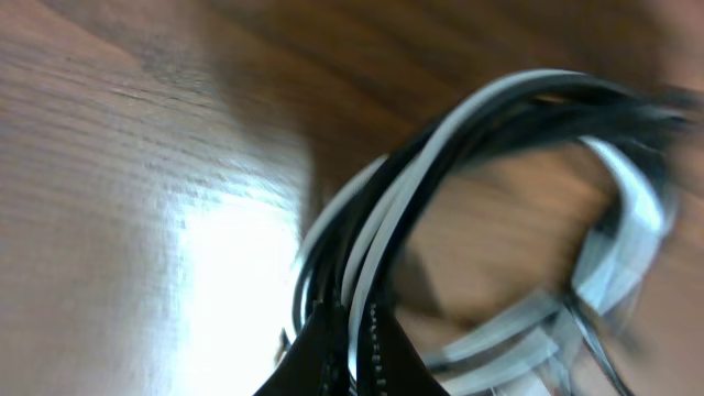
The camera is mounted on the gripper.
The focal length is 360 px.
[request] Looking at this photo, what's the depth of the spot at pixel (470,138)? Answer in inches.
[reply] 4.1
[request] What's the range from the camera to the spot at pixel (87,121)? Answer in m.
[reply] 0.096
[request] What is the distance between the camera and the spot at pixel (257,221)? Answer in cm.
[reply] 11.6
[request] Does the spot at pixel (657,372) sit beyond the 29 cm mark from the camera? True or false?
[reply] false
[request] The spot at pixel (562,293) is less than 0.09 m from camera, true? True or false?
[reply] false
